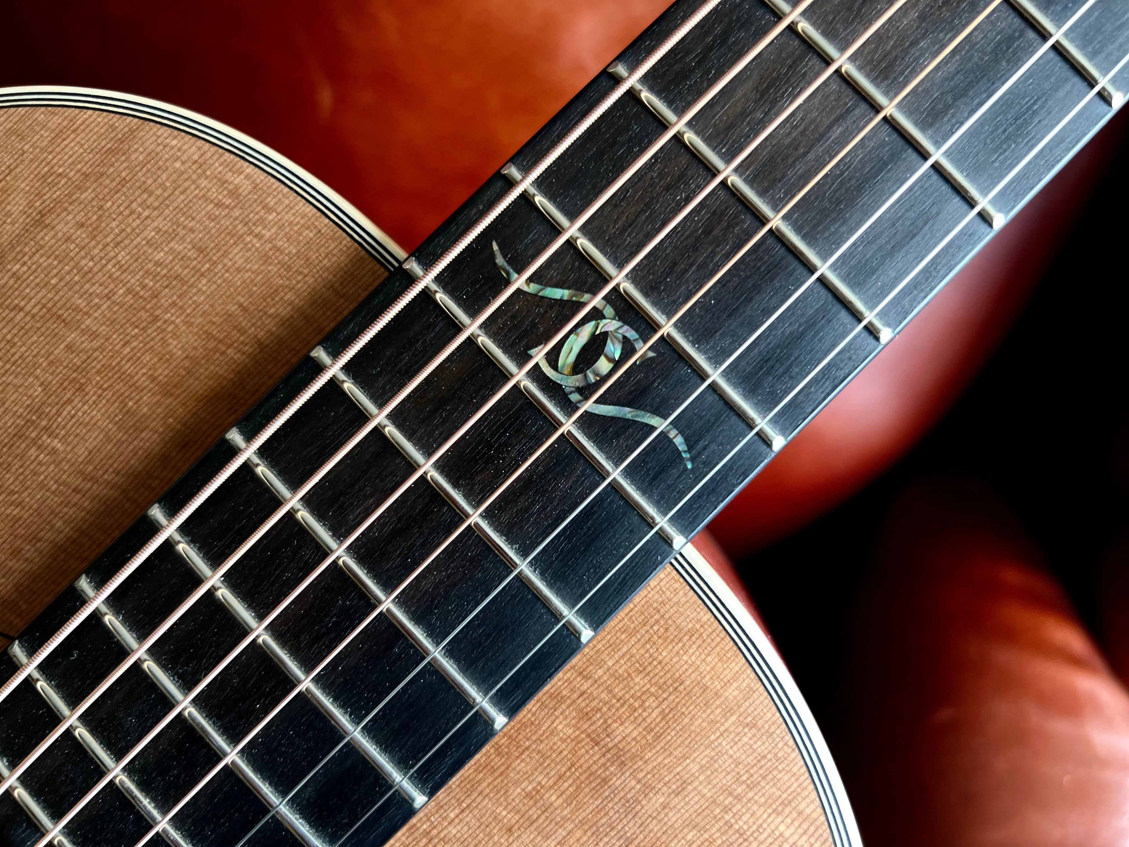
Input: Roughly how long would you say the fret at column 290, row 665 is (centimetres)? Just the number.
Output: 5.6
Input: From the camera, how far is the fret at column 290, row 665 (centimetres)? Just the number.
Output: 17.9
